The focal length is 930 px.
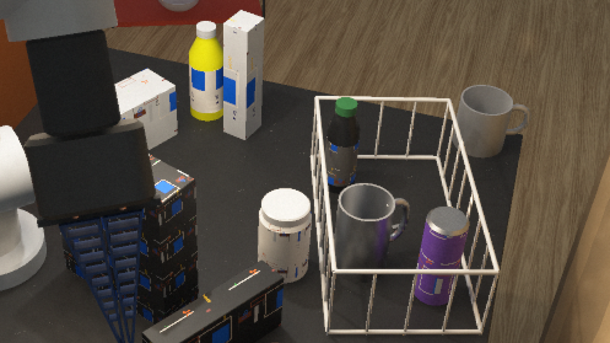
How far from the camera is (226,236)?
4.199 feet

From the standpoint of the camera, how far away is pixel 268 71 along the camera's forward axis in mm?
2953

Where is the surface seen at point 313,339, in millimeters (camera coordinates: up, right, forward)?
(-209, 11, 1147)

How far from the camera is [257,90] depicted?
1.419 m

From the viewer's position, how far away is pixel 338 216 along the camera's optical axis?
1188mm

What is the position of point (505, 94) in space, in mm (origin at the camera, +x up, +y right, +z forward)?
(120, 311, 1444)

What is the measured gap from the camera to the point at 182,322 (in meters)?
1.043

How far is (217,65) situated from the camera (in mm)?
1423

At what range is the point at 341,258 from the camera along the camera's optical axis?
1213mm

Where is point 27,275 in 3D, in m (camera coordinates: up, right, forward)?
(-0.134, -0.356, 1.189)

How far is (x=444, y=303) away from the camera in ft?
3.930

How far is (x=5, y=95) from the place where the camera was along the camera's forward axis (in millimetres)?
1645
